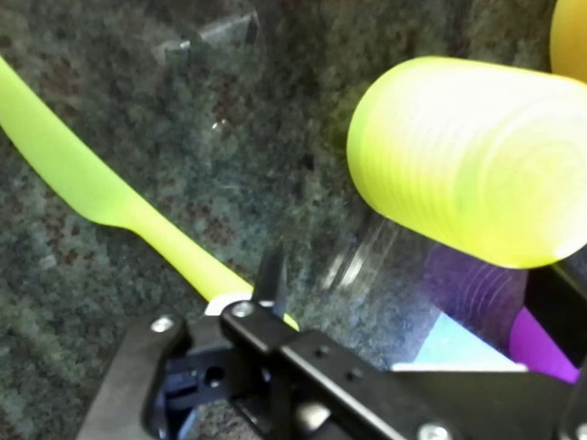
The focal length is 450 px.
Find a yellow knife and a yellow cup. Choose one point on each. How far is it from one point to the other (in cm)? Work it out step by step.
Yellow knife: at (110, 199), depth ≈ 18.2 cm
Yellow cup: at (486, 161), depth ≈ 12.3 cm
Gap across the image ≈ 13.1 cm
Depth gap = 18.2 − 12.3 = 5.9 cm
Total distance = √(gap across the image² + depth gap²) = √(13.1² + 5.9²) = 14.4 cm
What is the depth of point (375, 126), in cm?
17.0
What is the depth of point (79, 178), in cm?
17.8
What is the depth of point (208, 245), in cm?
19.9
